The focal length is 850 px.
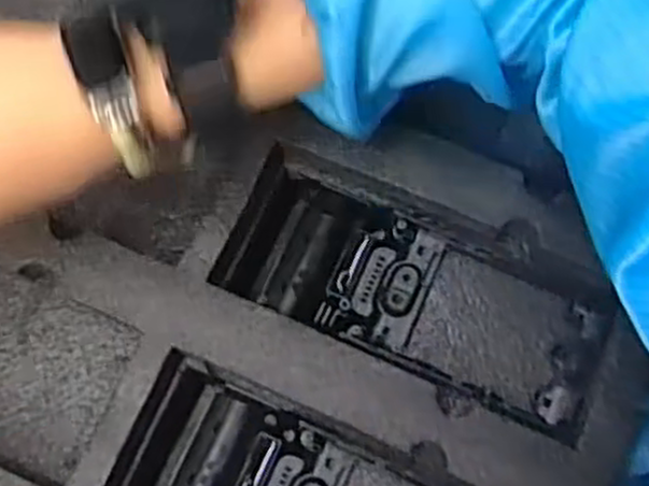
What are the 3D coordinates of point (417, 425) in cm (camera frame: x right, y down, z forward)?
(4.3, 8.5, 39.3)

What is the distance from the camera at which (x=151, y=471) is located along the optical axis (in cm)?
46.0

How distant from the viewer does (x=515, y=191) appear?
1.391 ft

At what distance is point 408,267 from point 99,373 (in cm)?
16.4

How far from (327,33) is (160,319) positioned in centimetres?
16.3

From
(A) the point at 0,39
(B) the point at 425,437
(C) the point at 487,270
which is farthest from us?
(C) the point at 487,270

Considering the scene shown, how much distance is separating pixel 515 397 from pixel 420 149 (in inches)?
5.21

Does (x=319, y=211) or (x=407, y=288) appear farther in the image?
(x=319, y=211)

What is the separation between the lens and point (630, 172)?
32.4cm

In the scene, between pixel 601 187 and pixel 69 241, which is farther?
pixel 69 241

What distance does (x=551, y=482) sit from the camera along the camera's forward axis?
0.385 metres

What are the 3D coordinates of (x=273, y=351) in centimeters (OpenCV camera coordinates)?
(-2.4, 5.1, 40.1)

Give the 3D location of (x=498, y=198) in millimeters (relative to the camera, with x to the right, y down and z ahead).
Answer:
(88, -22, 424)

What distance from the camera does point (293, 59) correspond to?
34.3 cm

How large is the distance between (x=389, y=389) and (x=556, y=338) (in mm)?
93

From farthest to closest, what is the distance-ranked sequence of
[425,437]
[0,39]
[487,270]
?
[487,270]
[425,437]
[0,39]

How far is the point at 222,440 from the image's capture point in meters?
0.456

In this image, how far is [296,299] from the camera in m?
0.473

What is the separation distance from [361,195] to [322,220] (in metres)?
0.040

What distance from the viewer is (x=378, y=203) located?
446mm

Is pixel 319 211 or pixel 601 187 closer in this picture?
pixel 601 187

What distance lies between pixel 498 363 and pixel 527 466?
55 mm

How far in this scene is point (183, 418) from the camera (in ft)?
1.533
